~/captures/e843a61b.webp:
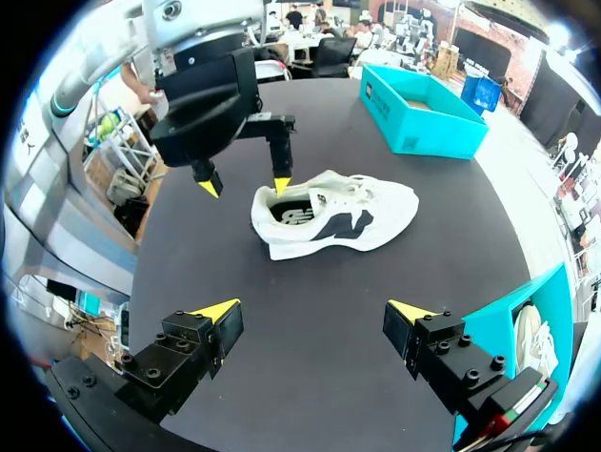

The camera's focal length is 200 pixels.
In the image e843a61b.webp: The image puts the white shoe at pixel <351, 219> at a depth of 11.0 inches.
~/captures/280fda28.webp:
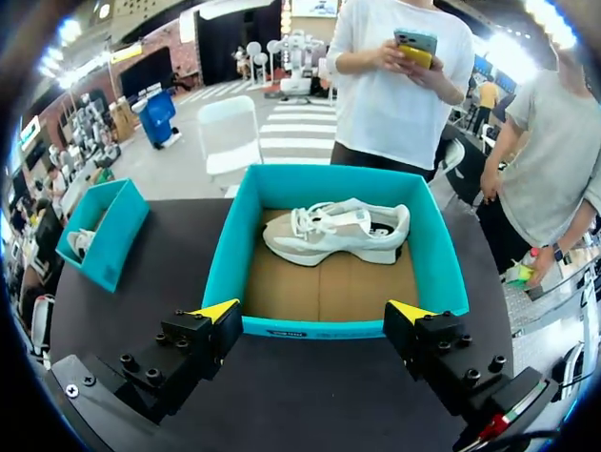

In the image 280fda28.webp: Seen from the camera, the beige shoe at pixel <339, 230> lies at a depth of 12.9 inches.
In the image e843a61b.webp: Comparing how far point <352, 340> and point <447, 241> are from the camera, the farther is point <447, 241>.
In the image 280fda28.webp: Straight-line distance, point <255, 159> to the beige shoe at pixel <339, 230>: 42.3 inches.
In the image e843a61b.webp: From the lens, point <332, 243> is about 12.5 inches away.
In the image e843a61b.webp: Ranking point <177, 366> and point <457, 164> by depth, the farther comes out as point <457, 164>.
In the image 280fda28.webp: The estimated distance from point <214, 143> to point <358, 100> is 53.6 inches.
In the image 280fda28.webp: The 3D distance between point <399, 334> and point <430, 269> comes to 12.0 inches.
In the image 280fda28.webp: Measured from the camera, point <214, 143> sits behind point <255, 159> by 8.6 inches.
